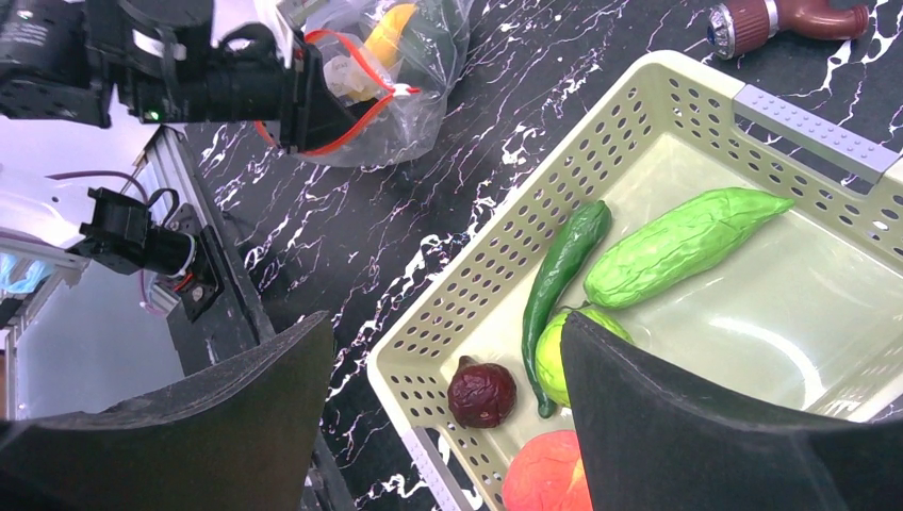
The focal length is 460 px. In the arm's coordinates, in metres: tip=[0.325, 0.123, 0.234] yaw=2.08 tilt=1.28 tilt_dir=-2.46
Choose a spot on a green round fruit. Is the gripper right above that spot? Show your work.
Green round fruit: pixel (549, 367)
Going straight down, the gripper lands at: (601, 381)
Error right in the picture ~ -0.019 m
Error up in the picture ~ 0.004 m
Picture right, in the arm's axes = (cos(yaw), sin(yaw)) = (cos(2.08), sin(2.08)) = (-0.487, 0.873)
Picture up, in the arm's axes = (-sin(yaw), cos(yaw)) = (-0.873, -0.487)
Move = error right * picture right + error up * picture up = -0.019 * (-0.487, 0.873) + 0.004 * (-0.873, -0.487) = (0.006, -0.019) m
Goal = tip + move = (0.325, 0.123) + (0.006, -0.019) = (0.331, 0.104) m
Length of the move = sqrt(0.006**2 + (-0.019)**2) = 0.01992 m
Lined up (within 0.02 m)? 0.01992 < 0.02, so yes
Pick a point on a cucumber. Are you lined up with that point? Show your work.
Cucumber: pixel (685, 242)
Going straight down, the gripper lands at: (601, 381)
Error right in the picture ~ 0.071 m
Error up in the picture ~ 0.074 m
Picture right, in the arm's axes = (cos(yaw), sin(yaw)) = (cos(2.08), sin(2.08)) = (-0.487, 0.873)
Picture up, in the arm's axes = (-sin(yaw), cos(yaw)) = (-0.873, -0.487)
Move = error right * picture right + error up * picture up = 0.071 * (-0.487, 0.873) + 0.074 * (-0.873, -0.487) = (-0.099, 0.026) m
Goal = tip + move = (0.325, 0.123) + (-0.099, 0.026) = (0.226, 0.149) m
Length of the move = sqrt((-0.099)**2 + 0.026**2) = 0.102 m
Lined up (within 0.02 m)? 0.102 >= 0.02, so no
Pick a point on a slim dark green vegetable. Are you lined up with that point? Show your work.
Slim dark green vegetable: pixel (588, 226)
Going straight down, the gripper lands at: (601, 381)
Error right in the picture ~ 0.011 m (measured in the arm's xy plane; from this camera angle, the point appears left of the landing spot)
Error up in the picture ~ 0.105 m
Picture right, in the arm's axes = (cos(yaw), sin(yaw)) = (cos(2.08), sin(2.08)) = (-0.487, 0.873)
Picture up, in the arm's axes = (-sin(yaw), cos(yaw)) = (-0.873, -0.487)
Move = error right * picture right + error up * picture up = 0.011 * (-0.487, 0.873) + 0.105 * (-0.873, -0.487) = (-0.097, -0.042) m
Goal = tip + move = (0.325, 0.123) + (-0.097, -0.042) = (0.228, 0.081) m
Length of the move = sqrt((-0.097)**2 + (-0.042)**2) = 0.106 m
Lined up (within 0.02 m)? 0.106 >= 0.02, so no
